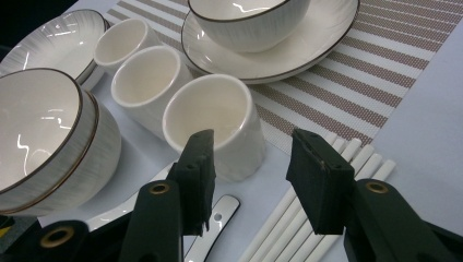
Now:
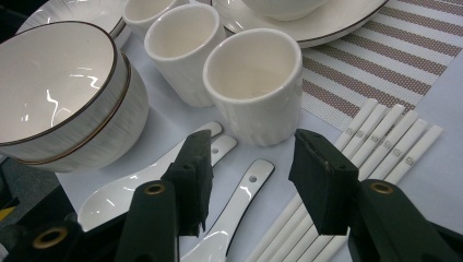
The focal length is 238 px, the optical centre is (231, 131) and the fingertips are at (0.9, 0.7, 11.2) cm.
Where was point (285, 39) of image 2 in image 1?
[236, 85]
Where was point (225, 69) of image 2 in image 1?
[185, 113]
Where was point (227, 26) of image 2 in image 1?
[197, 61]
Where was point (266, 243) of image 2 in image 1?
out of view
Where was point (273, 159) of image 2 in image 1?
[239, 194]
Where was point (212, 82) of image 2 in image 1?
[170, 131]
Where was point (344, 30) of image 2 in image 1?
[307, 64]
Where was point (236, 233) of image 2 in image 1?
out of view
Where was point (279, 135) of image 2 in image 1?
[242, 173]
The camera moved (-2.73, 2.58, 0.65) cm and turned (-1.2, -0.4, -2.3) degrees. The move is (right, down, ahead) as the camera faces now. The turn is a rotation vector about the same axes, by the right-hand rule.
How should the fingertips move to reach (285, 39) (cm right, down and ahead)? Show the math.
Match in image 1: (236, 85)
Lens distortion: small
With the camera's turn undone = (236, 85) rotated by (1.2, 0.4, 2.3) degrees = (240, 80)
Disparity in x = 240 − 285 = -45 px
Pixels from centre = 240 − 231 = 9 px
Depth = (focal length × move right − pixels from centre × move ahead) ÷ disparity = (238 × (-2.73) − 9 × 0.65) ÷ (-45) = (-649.74 − 5.85) ÷ (-45) = -655.59 ÷ (-45) = 14.6 cm
Right of the camera = (x − centre x) × depth ÷ focal length = (285 − 231) × 14.6 ÷ 238 = 3.3 cm
Down from the camera = (y − centre y) × depth ÷ focal length = (39 − 131) × 14.6 ÷ 238 = -5.6 cm
From the fingertips = (right, down, depth) − fingertips = (3.3, -5.6, 14.6) − (0.9, 0.7, 11.2) = (2.4, -6.3, 3.4) cm
Between the fingers? no
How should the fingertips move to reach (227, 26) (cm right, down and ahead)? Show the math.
Match in image 1: (197, 61)
Lens distortion: small
With the camera's turn undone = (197, 61) rotated by (1.2, 0.4, 2.3) degrees = (201, 54)
Disparity in y = 54 − 26 = 28 px
Pixels from centre = 54 − 131 = -77 px
Depth = (focal length × move down − pixels from centre × move ahead) ÷ disparity = (238 × 2.58 − (-77) × 0.65) ÷ 28 = (614.04 − (-50.05)) ÷ 28 = 664.09 ÷ 28 = 23.7 cm
Right of the camera = (x − centre x) × depth ÷ focal length = (227 − 231) × 23.7 ÷ 238 = -0.4 cm
Down from the camera = (y − centre y) × depth ÷ focal length = (26 − 131) × 23.7 ÷ 238 = -10.5 cm
From the fingertips = (right, down, depth) − fingertips = (-0.4, -10.5, 23.7) − (0.9, 0.7, 11.2) = (-1.3, -11.2, 12.5) cm
Between the fingers? no
